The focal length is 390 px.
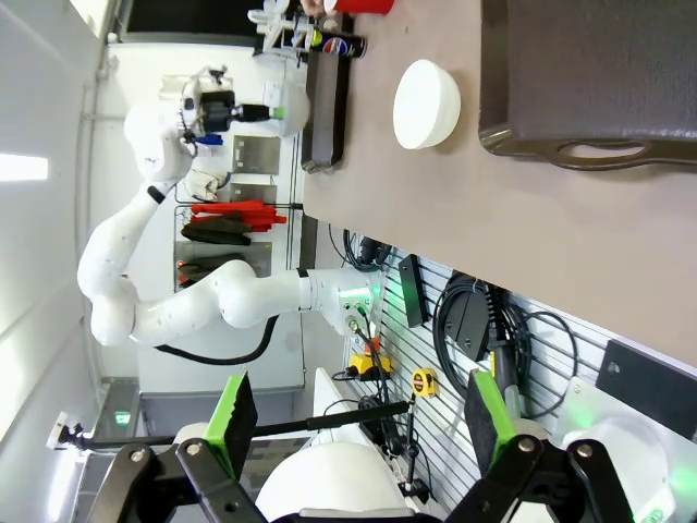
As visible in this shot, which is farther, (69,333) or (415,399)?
(69,333)

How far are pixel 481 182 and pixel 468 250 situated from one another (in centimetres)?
8.0

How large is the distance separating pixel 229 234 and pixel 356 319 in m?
3.68

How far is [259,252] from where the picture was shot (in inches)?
181.84

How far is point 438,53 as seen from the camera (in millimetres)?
475

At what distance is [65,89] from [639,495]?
4257 millimetres

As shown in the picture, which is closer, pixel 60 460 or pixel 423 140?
pixel 423 140

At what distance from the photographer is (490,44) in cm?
34.9

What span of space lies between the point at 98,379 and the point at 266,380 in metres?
2.29

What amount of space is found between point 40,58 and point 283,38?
2.12 meters

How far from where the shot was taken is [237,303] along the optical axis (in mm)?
895

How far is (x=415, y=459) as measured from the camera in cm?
80.8

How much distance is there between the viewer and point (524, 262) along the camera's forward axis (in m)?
0.36

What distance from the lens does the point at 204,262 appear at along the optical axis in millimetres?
4471

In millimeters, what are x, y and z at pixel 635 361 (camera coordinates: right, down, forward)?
(312, 100, 343)

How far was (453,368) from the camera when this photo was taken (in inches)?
27.47

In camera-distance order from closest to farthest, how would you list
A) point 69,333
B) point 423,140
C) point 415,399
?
point 423,140 → point 415,399 → point 69,333

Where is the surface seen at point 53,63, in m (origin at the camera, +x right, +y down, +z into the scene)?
(-2.490, -1.736, 2.301)

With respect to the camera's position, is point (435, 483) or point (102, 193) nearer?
point (435, 483)

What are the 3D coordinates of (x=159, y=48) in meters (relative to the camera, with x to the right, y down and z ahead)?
(-2.125, -2.476, 3.559)

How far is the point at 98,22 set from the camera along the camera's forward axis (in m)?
2.98

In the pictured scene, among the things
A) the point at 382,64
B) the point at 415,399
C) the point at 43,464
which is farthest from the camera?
the point at 43,464

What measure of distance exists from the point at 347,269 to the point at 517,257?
2.298ft
